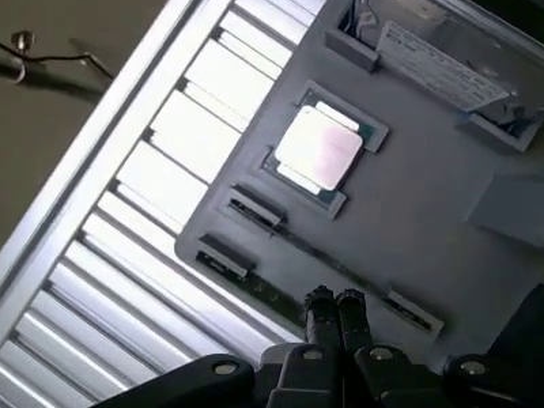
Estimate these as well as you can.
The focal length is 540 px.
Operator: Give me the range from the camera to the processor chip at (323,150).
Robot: 12.2 inches
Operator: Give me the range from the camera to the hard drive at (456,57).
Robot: 8.5 inches
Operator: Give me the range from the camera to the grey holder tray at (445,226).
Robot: 12.5 inches
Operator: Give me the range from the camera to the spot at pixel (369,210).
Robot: 12.6 inches
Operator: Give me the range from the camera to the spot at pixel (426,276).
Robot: 12.6 inches
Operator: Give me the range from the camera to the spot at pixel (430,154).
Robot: 12.4 inches
